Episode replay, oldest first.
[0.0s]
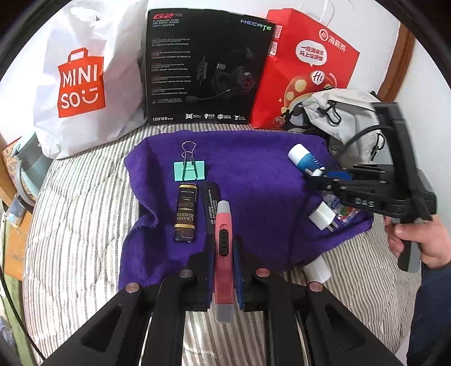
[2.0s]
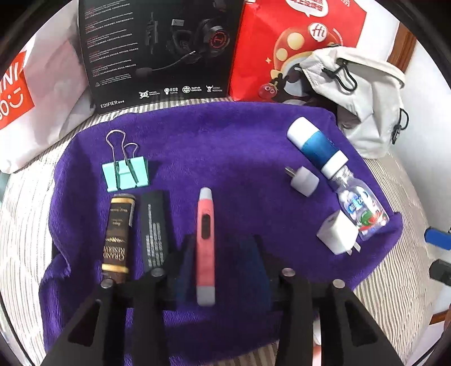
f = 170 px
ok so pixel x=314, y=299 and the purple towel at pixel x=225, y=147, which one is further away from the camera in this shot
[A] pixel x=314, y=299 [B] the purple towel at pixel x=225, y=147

B

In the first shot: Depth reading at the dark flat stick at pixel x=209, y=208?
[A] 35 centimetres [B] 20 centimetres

B

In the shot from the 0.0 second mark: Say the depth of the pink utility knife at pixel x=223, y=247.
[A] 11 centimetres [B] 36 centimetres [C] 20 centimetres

A

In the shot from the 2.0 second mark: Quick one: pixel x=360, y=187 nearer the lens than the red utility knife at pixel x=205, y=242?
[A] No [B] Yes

A

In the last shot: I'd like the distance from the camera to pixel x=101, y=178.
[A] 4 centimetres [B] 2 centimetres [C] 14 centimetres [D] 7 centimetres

C

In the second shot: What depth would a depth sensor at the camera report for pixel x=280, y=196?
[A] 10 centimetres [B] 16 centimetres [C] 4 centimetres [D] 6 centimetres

B

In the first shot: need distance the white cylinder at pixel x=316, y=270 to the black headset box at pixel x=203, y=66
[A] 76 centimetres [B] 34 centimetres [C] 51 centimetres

B

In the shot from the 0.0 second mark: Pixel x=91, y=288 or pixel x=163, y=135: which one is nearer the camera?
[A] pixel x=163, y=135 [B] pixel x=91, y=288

B

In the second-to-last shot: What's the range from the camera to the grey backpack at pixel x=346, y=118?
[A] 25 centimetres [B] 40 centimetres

A

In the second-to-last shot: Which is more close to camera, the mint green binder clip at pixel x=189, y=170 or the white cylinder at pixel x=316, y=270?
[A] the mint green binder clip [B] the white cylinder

B

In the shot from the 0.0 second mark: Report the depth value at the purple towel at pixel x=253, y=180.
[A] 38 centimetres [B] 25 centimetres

B

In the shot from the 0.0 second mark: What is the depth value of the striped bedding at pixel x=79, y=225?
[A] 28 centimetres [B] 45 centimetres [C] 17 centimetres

C

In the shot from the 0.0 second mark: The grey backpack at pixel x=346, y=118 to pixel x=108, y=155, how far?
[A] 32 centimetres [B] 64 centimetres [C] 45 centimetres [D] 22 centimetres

C

